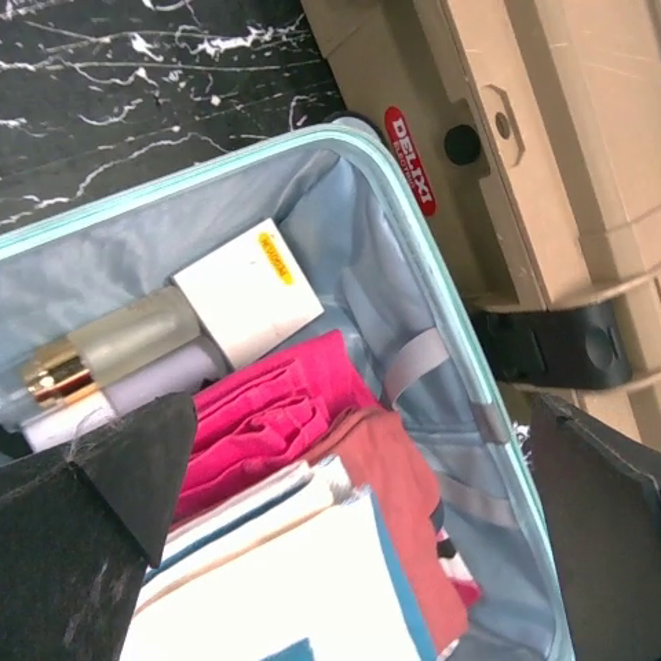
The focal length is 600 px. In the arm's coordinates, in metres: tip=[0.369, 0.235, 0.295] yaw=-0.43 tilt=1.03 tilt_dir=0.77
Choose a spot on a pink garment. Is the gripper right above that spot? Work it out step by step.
Pink garment: pixel (269, 409)
Spot straight below the gripper: (152, 383)
Offset right in the picture ≈ 0.046 m
Offset up in the picture ≈ -0.013 m
Picture right, in the arm's axes = (cos(yaw), sin(yaw)) = (cos(-0.43), sin(-0.43)) = (0.909, -0.417)
Picture up, in the arm's axes = (-sin(yaw), cos(yaw)) = (0.417, 0.909)
Move = offset right · picture right + offset up · picture up = 0.046 · (0.909, -0.417) + (-0.013) · (0.417, 0.909) = (0.036, -0.031) m
New position = tip + move = (0.369, 0.235) + (0.036, -0.031) = (0.405, 0.204) m
Length of the move = √(0.036² + (-0.031)²) = 0.048 m
Lined up (within 0.02 m)? 0.048 ≥ 0.02, so no
